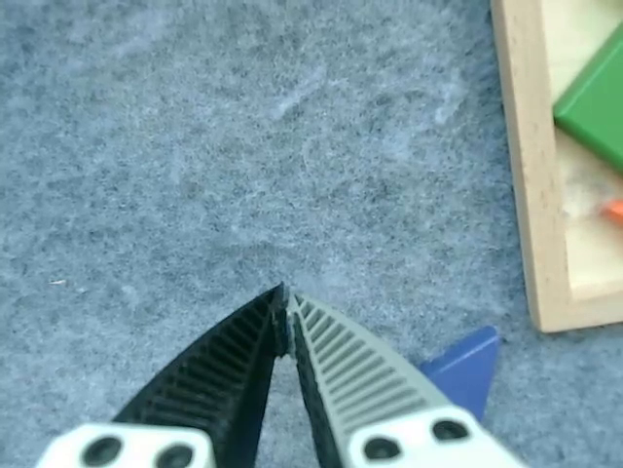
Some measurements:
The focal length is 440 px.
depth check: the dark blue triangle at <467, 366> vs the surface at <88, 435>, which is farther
dark blue triangle at <467, 366>
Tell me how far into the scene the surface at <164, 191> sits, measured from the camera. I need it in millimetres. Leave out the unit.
139
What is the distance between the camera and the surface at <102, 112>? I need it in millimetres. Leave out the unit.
135
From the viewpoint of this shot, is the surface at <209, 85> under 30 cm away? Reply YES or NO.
YES.
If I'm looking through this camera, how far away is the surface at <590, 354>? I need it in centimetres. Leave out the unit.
14.0
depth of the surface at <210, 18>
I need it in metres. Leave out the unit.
0.126
